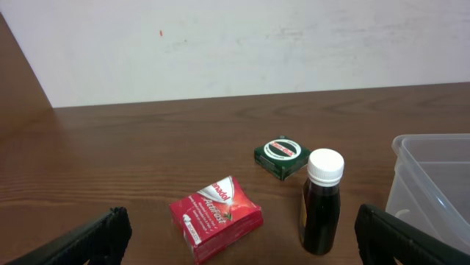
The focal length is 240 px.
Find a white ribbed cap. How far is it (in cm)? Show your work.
Pixel: (325, 166)
Edge pixels: (326, 149), (326, 186)
Size in the image = 186 − 149 = 37 px
Real size ≈ 3.4 cm
Depth = focal length × real size / size in the image = 240 × 3.4 / 37 = 22.1 cm
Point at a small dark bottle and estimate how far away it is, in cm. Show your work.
Pixel: (320, 190)
Edge pixels: (301, 200), (339, 203)
Size in the image = √((339 − 301)² + (203 − 200)²) = 38 px
Real size ≈ 3.5 cm
Depth = focal length × real size / size in the image = 240 × 3.5 / 38 = 22.1 cm
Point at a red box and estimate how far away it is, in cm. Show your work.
Pixel: (216, 214)
Edge pixels: (183, 234), (249, 200)
Size in the image = √((249 − 183)² + (234 − 200)²) = 74 px
Real size ≈ 8.1 cm
Depth = focal length × real size / size in the image = 240 × 8.1 / 74 = 26.3 cm
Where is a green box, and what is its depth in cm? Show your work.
Pixel: (281, 155)
Edge pixels: (266, 144), (299, 168)
Size in the image = √((299 − 266)² + (168 − 144)²) = 41 px
Real size ≈ 6.5 cm
Depth = focal length × real size / size in the image = 240 × 6.5 / 41 = 38.0 cm
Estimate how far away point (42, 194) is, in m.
0.37
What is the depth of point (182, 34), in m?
0.56
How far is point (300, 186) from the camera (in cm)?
33.7
